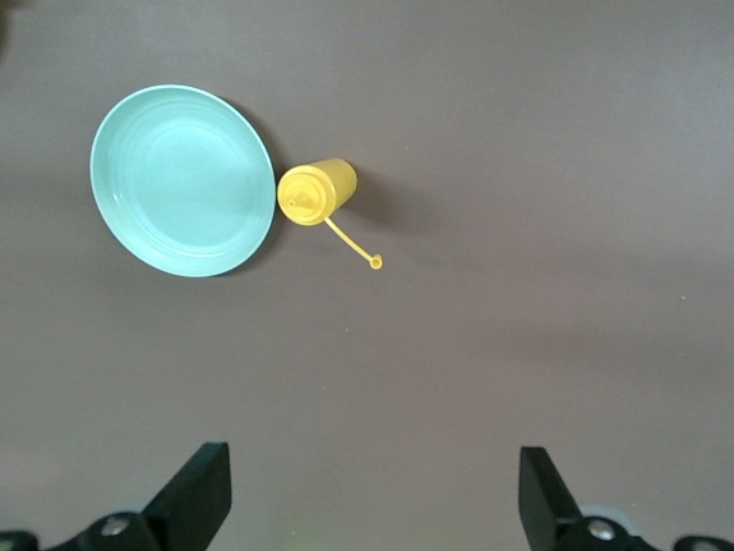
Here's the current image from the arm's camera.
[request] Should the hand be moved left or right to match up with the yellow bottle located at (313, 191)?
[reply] I'm going with left.
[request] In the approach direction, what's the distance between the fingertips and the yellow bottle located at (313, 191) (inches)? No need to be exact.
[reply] Approx. 9 inches.
